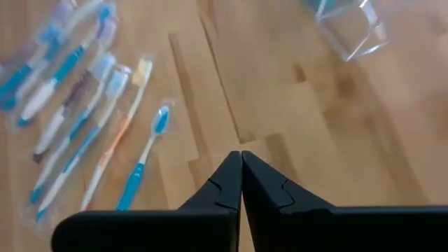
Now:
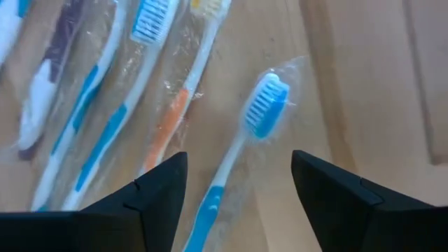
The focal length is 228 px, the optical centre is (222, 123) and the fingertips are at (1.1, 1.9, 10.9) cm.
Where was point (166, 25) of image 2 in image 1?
[120, 88]
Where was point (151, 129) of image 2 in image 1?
[109, 137]
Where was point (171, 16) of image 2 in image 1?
[123, 84]
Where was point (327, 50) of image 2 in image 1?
[191, 94]
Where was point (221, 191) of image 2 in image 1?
[142, 166]
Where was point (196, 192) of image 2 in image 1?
[129, 170]
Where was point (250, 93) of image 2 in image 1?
[155, 115]
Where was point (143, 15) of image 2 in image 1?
[111, 83]
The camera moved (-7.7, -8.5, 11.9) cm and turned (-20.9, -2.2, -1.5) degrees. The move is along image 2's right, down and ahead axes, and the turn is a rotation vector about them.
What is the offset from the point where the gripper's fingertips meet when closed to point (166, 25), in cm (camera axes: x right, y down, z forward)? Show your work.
In image 1: (120, 88)
Lens distortion: small
Corrected for the turn = (120, 88) rotated by (20.9, 2.2, 1.5) degrees = (119, -8)
Disparity in x = 119 - 166 = -47 px
Pixels from centre = 119 - 222 = -103 px
Depth = (focal length × move right - pixels from centre × move ahead) / disparity = (228 × (-7.7) - (-103) × 11.9) / (-47) = (-1755.6 - (-1225.7)) / (-47) = -529.9 / (-47) = 11.3 cm
Right of the camera = (x - centre x) × depth / focal length = (166 - 222) × 11.3 / 228 = -2.8 cm
Down from the camera = (y - centre y) × depth / focal length = (25 - 123) × 11.3 / 228 = -4.9 cm
Offset = (right, down, depth) - fingertips = (-2.8, -4.9, 11.3) - (1.1, 1.9, 10.9) = (-3.9, -6.8, 0.4) cm
Between the fingers? no
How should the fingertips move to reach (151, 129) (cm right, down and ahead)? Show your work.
In image 1: (109, 137)
Lens distortion: small
Corrected for the turn = (109, 137) rotated by (20.9, 2.2, 1.5) degrees = (115, 49)
Disparity in y = 49 - 129 = -80 px
Pixels from centre = 49 - 123 = -74 px
Depth = (focal length × move down - pixels from centre × move ahead) / disparity = (228 × (-8.5) - (-74) × 11.9) / (-80) = (-1938 - (-880.6)) / (-80) = -1057.4 / (-80) = 13.2 cm
Right of the camera = (x - centre x) × depth / focal length = (151 - 222) × 13.2 / 228 = -4.1 cm
Down from the camera = (y - centre y) × depth / focal length = (129 - 123) × 13.2 / 228 = 0.3 cm
Offset = (right, down, depth) - fingertips = (-4.1, 0.3, 13.2) - (1.1, 1.9, 10.9) = (-5.2, -1.6, 2.3) cm
Between the fingers? no
